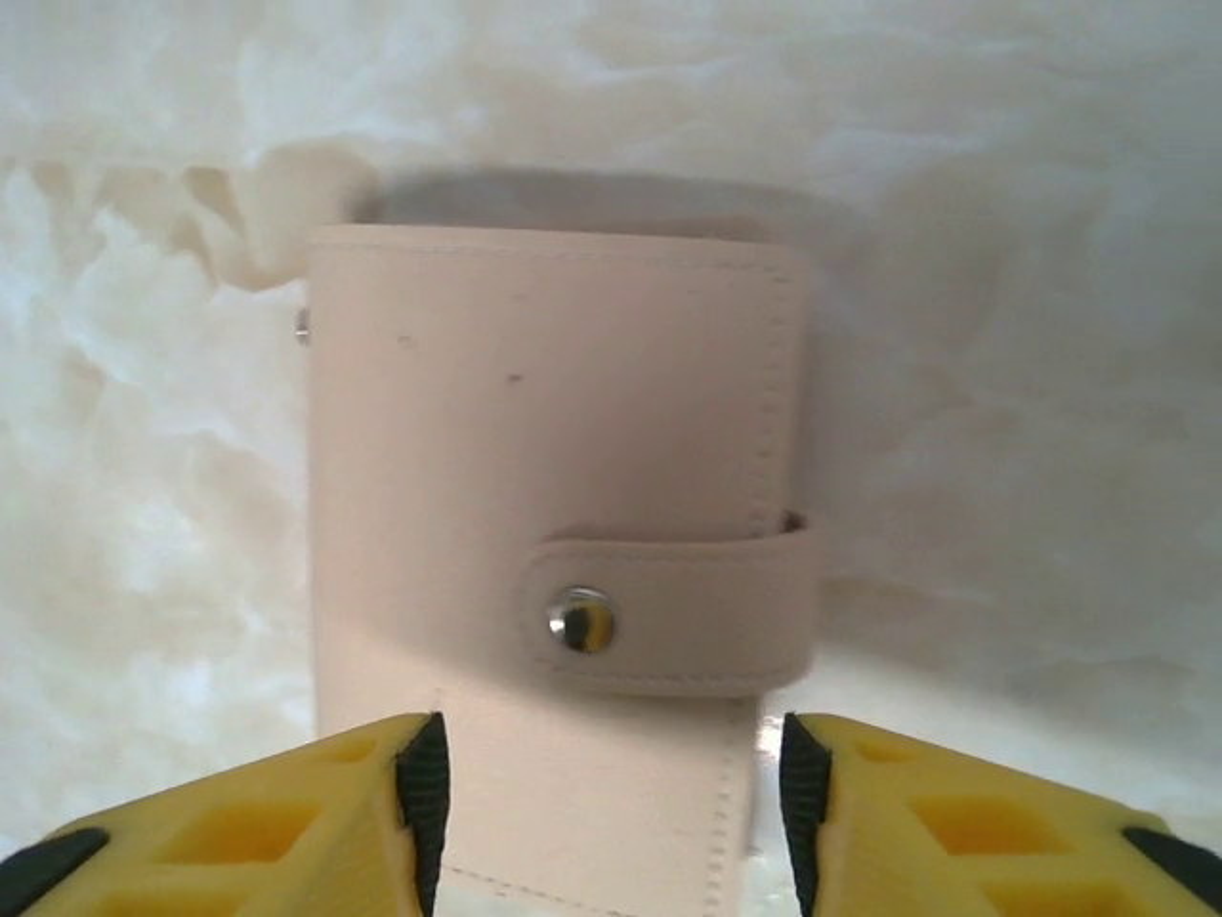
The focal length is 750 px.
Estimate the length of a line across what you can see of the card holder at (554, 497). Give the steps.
Physical size ~ 8.0 cm
Edges: (314, 571), (818, 571)
Size in pixels = 818 - 314 = 504 px
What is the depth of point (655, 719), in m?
0.109
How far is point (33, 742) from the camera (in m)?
0.169
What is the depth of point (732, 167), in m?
0.110
